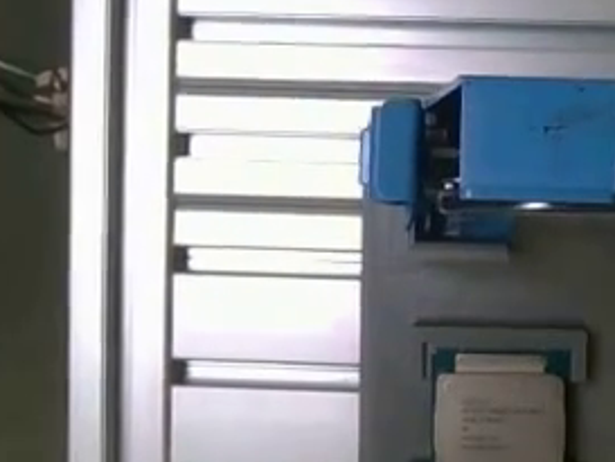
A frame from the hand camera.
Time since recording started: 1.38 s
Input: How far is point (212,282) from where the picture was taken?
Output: 0.318 m
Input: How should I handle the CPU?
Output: Hold it gently by its edges and avoid touching the contacts underneath.
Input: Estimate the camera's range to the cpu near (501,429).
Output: 0.281 m
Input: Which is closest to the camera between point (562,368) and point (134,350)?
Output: point (562,368)
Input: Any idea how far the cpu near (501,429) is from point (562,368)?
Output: 0.028 m
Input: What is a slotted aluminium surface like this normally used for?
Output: It is normally used as a base for mounting fixtures and equipment with fasteners that fit in the slots.
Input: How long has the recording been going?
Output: The recording has been going for 1.38 seconds.
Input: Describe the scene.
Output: A bright, slotted metal surface fills much of the view, with a grey plate on the right. A blue object sits on the upper right, and a silver-topped chip with a green edge sits in a grey holder at the lower right. Some cables are visible against a dark area on the left.
